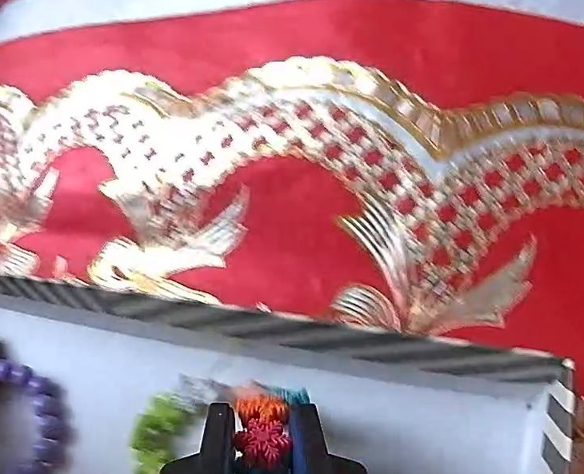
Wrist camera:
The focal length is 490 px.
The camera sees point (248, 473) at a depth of 11.0 cm.
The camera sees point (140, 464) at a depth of 14.8 cm.
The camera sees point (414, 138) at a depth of 16.9 cm.
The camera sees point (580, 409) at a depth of 13.2 cm.
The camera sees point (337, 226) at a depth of 17.5 cm.
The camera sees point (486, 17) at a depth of 16.9 cm.
